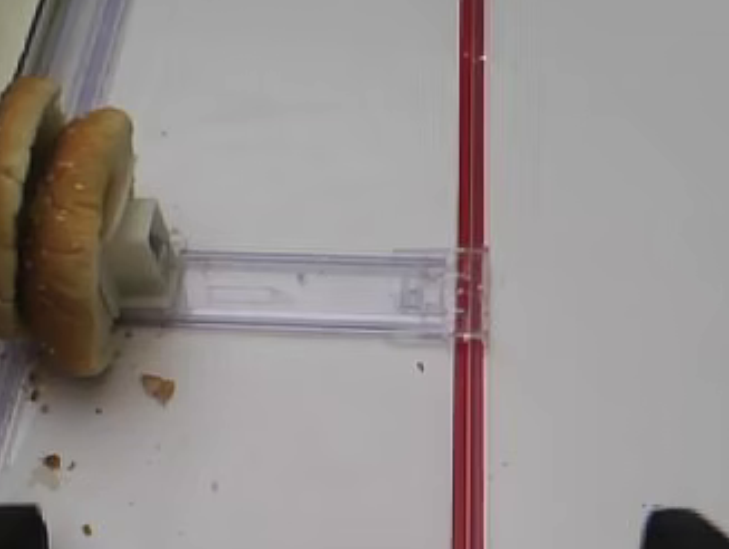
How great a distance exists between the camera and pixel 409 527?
1.154ft

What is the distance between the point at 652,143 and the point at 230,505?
8.88 inches

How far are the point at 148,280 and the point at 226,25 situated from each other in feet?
0.524

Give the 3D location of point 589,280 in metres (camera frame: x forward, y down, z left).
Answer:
(0.408, 0.002, -0.084)

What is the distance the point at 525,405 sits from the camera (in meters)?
0.377

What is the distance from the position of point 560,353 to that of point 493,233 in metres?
0.059

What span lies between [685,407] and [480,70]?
0.177 m

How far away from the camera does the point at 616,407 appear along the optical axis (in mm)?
376

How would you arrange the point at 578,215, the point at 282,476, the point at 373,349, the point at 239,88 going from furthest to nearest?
the point at 239,88, the point at 578,215, the point at 373,349, the point at 282,476

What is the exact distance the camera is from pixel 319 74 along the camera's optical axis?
47.6 cm

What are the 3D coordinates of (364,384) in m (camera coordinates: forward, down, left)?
(0.383, 0.039, 0.000)

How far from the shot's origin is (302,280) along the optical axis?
1.347ft

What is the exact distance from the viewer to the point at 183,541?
0.351 meters

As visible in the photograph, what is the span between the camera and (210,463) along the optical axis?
367mm

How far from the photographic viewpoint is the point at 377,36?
48.9 cm

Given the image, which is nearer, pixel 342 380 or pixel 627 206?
pixel 342 380

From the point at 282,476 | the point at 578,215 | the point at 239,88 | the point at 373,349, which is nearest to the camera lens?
the point at 282,476

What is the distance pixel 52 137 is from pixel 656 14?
0.280 meters

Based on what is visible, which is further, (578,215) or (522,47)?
(522,47)

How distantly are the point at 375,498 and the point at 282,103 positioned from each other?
0.613 ft

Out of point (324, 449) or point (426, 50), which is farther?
point (426, 50)

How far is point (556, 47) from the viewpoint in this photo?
48.2cm

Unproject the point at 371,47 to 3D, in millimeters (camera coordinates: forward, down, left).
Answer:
(485, -101, -3)
